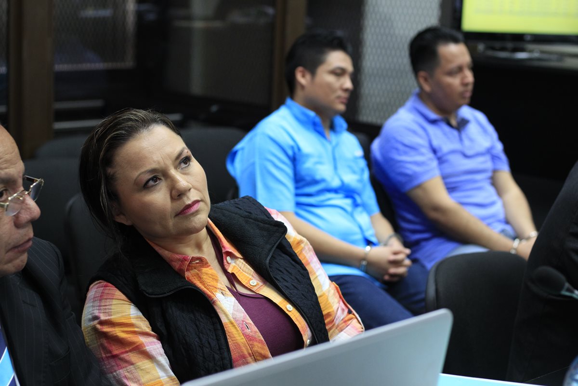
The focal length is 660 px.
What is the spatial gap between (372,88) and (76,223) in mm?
2240

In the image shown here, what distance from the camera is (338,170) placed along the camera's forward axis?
8.00ft

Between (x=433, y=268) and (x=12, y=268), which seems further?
(x=433, y=268)

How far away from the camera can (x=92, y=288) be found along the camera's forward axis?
1.29m

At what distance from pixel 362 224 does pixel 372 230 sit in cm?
6

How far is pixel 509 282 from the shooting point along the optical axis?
1.78 m

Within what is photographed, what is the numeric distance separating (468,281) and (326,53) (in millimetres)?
1150

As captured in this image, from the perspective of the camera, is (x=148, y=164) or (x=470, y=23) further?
(x=470, y=23)

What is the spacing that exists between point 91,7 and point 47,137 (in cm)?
60

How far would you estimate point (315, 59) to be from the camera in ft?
8.28

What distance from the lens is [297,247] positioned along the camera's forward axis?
1.56 m

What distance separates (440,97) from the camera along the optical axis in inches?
107

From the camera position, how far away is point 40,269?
3.92 ft

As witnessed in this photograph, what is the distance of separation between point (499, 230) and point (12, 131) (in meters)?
2.02

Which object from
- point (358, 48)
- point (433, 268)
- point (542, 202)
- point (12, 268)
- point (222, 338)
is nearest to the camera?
point (12, 268)

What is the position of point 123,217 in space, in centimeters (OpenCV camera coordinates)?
(-34, 5, 138)

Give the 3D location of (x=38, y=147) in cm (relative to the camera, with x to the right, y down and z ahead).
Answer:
(-99, -18, 262)

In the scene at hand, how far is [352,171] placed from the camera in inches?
98.0

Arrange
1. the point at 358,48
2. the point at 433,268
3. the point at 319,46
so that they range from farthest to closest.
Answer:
the point at 358,48 → the point at 319,46 → the point at 433,268

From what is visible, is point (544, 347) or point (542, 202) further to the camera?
point (542, 202)

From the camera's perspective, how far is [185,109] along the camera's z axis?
3369 millimetres

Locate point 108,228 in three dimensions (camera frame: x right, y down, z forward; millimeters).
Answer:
(-377, 75, 1383)

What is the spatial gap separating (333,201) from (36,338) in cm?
141
